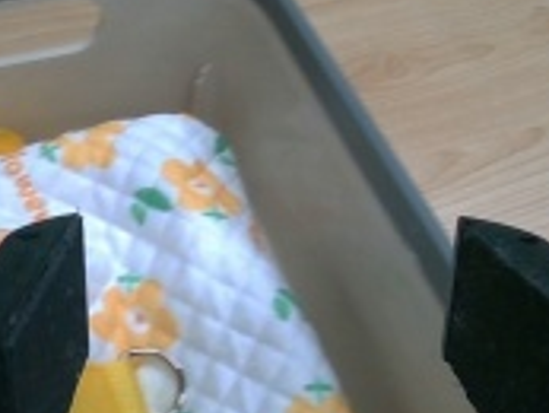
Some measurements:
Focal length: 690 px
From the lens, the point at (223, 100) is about 0.269 metres away.
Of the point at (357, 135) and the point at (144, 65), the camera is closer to the point at (357, 135).
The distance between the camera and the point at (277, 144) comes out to 0.244 metres.
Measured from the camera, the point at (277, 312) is 0.210 metres away.
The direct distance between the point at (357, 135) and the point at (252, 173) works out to 0.078 metres.
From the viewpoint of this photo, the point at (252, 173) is 0.269 metres away.
